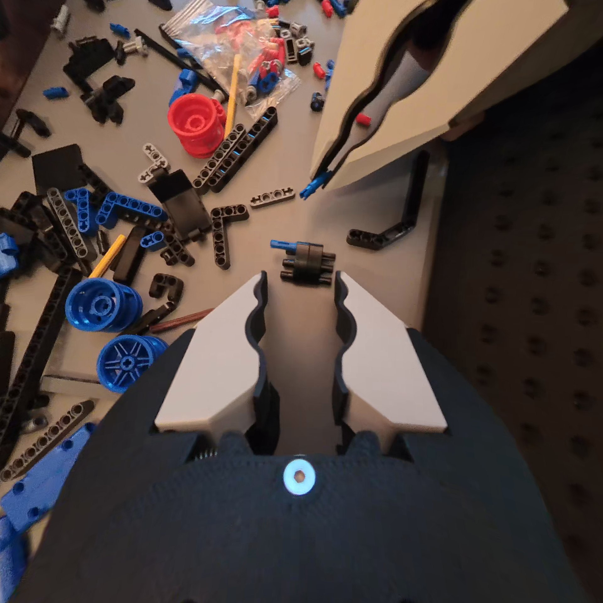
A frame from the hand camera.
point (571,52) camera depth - 8.6 centimeters
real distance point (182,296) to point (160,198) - 6.6 centimeters
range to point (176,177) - 15.9 centimeters
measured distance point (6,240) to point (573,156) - 33.7 centimeters
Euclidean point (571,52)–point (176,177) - 18.5 centimeters
